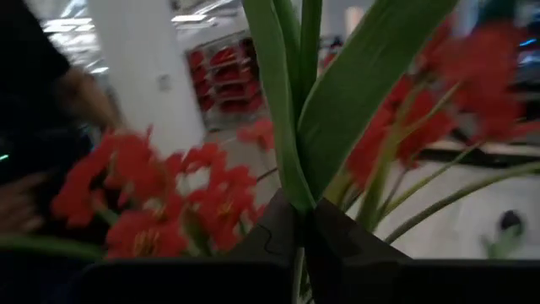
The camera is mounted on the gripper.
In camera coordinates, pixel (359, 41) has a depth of 8 cm.
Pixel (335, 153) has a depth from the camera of 9 cm.
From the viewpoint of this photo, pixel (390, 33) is 8 cm away.
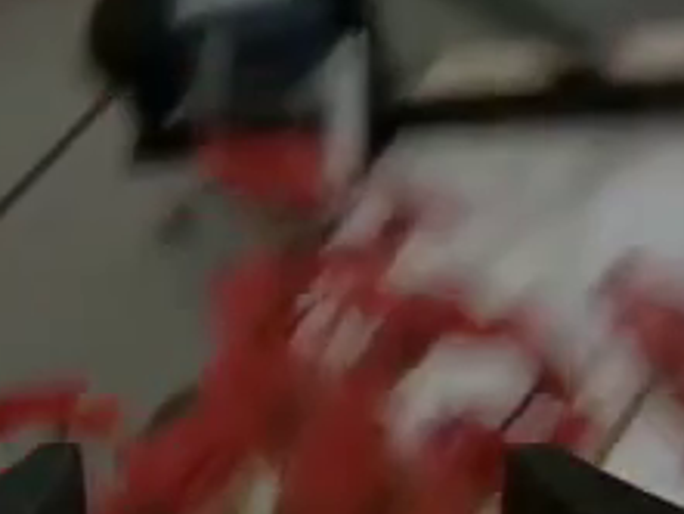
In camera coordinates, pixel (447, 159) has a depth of 92 cm.
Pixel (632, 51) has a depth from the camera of 99 cm.
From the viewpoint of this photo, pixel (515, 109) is 94 cm away.
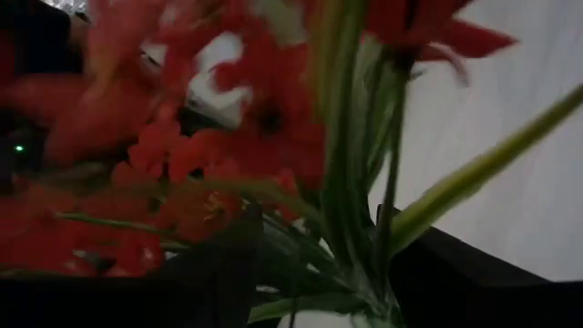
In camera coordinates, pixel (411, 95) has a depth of 45 cm.
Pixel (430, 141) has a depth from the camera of 38 cm.
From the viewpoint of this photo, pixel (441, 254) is 7 cm away.
